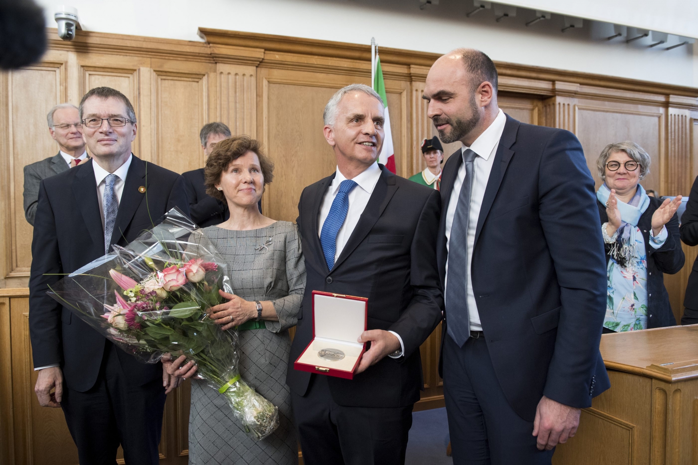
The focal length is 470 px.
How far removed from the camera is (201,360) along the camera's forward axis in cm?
167

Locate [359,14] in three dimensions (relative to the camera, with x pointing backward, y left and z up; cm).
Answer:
(-419, -9, 194)

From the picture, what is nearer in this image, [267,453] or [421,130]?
[267,453]

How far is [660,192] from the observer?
5.40 metres

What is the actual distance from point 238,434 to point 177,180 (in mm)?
1096

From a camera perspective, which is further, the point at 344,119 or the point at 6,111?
the point at 6,111

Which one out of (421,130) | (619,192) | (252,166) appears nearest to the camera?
(252,166)

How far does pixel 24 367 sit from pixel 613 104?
18.8ft

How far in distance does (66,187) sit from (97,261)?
546 mm

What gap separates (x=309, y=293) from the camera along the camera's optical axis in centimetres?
176

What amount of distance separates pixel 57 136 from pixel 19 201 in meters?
0.67

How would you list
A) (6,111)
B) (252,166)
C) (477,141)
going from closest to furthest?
(477,141) < (252,166) < (6,111)

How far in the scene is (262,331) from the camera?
1.85 metres

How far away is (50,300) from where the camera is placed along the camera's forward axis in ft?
6.20

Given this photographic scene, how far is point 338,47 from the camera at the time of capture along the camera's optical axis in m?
4.04

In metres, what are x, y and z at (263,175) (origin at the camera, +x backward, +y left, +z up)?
(-2.07, 0.38, 0.25)

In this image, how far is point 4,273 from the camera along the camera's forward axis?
3393 mm

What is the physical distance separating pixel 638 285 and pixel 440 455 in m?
1.62

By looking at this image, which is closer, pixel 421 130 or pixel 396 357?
pixel 396 357

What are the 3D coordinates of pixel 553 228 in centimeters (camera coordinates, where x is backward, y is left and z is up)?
(-138, -60, 1)

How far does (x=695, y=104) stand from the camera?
216 inches

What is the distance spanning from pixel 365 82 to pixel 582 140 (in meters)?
2.54

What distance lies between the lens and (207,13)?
3.75 meters
